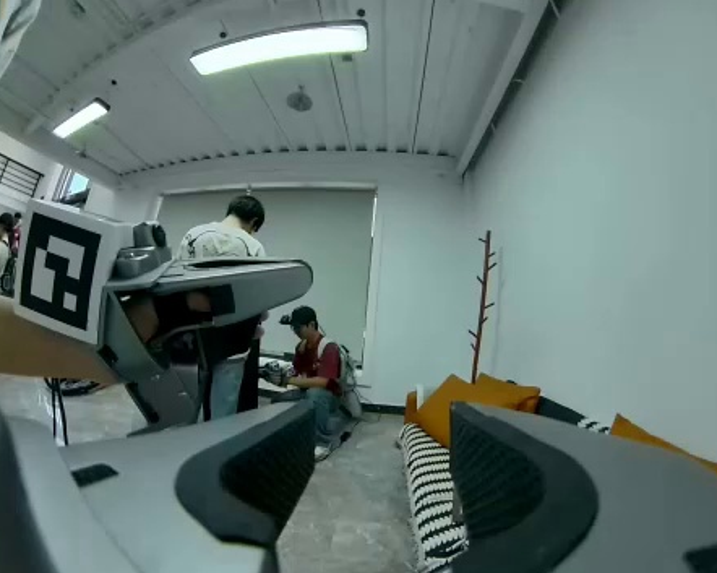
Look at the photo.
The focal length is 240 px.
Estimate, in the real 3D scene, the distance from the surface at x=304, y=216 to the surface at x=333, y=406. (in m) Just the number.
2.16

Report the point-to-point distance between the coat stand at pixel x=484, y=301 and the surface at x=568, y=193. (in m) Just the number. Not visible? Then just say NOT_FOUND.
0.94

Tell me how far it is between the surface at x=367, y=78 and the surface at x=362, y=471. (in m) Just the number.
3.01

